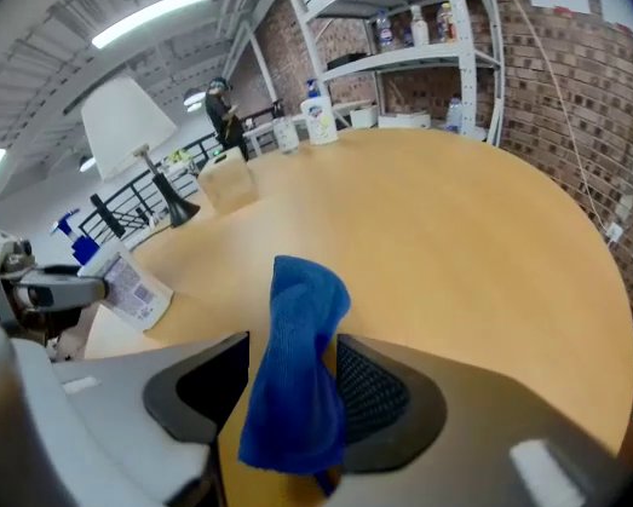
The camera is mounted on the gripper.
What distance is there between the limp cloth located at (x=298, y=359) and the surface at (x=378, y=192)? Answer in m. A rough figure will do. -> About 0.25m apart.
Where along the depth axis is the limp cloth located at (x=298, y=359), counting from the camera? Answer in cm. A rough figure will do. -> Looks like 9cm.
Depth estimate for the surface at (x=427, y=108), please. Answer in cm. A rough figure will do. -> I'd estimate 100cm.
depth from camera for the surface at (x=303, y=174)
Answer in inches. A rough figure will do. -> Maybe 15in.
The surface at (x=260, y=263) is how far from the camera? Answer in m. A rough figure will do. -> Approximately 0.22m.
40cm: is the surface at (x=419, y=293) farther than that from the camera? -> No.
